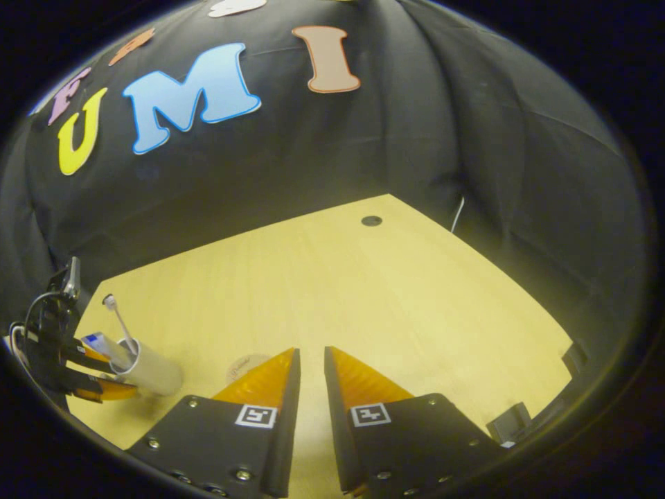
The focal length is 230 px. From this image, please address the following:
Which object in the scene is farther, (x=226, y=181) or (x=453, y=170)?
(x=453, y=170)

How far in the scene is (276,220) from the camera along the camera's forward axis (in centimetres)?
64.3

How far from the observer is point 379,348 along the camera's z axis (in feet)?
0.892

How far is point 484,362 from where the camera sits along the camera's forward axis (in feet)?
0.686

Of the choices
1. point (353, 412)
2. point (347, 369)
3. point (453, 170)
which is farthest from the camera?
point (453, 170)

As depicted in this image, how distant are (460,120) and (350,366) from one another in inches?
28.42

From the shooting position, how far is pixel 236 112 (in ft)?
1.348

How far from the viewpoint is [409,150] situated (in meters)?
0.574

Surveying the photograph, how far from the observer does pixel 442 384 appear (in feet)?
0.661

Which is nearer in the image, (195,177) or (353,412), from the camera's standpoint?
(353,412)

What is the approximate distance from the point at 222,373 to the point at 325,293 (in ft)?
0.758

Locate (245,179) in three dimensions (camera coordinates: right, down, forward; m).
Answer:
(-0.230, -0.214, 0.538)

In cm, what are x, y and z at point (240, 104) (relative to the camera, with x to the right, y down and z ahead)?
(-21.6, -40.6, 40.0)

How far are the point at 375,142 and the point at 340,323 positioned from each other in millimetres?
555

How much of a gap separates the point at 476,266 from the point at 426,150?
1.369 ft

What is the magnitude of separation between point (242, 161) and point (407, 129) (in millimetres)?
473

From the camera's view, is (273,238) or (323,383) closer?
(323,383)

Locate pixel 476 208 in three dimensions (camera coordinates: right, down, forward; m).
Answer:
(0.437, -0.142, 0.559)

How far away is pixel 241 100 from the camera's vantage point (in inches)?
15.51

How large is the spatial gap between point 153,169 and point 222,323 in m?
0.496

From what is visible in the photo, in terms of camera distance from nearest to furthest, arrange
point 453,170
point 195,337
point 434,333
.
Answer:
point 434,333
point 195,337
point 453,170

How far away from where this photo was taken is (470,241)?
2.051 ft

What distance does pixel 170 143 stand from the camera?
0.396m
